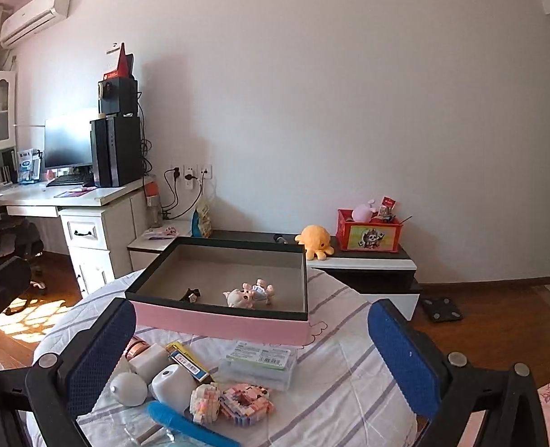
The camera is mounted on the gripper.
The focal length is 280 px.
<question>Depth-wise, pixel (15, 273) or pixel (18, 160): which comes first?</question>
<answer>pixel (15, 273)</answer>
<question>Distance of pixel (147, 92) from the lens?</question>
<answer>141 centimeters</answer>
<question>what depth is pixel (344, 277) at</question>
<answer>130 centimeters</answer>
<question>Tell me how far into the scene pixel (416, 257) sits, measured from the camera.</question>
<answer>165 centimeters</answer>
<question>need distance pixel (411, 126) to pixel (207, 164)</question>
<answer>121 centimeters</answer>
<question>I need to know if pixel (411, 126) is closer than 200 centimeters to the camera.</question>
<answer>yes</answer>
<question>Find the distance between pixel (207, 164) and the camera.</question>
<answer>154 centimeters</answer>
